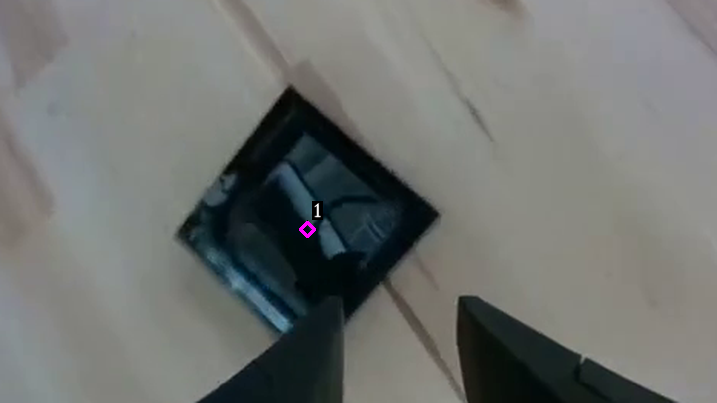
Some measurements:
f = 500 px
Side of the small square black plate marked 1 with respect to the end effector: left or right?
Left.
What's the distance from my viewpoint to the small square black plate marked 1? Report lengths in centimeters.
Roughly 16.8 cm.
